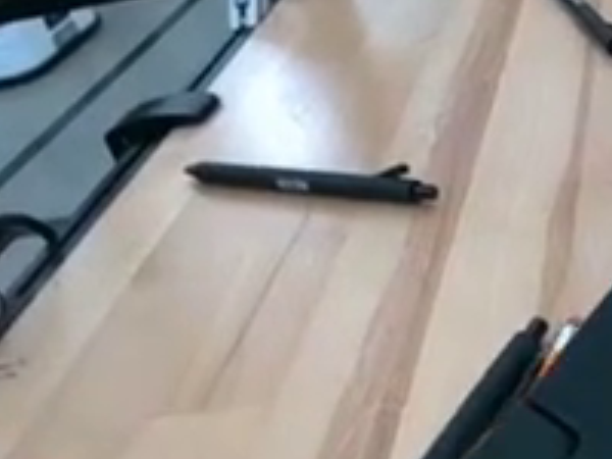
the spot at x=518, y=10 or the spot at x=573, y=179 in front = the spot at x=573, y=179
lens-to-spot at x=432, y=276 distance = 0.362 m
depth at the spot at x=521, y=258 = 0.351 m
spatial distance the spot at x=362, y=420 to the spot at x=432, y=276 = 0.069 m
3D distance between the spot at x=518, y=10 and the spot at x=521, y=258 = 0.233 m
the spot at x=362, y=420 distance from lens = 0.314 m
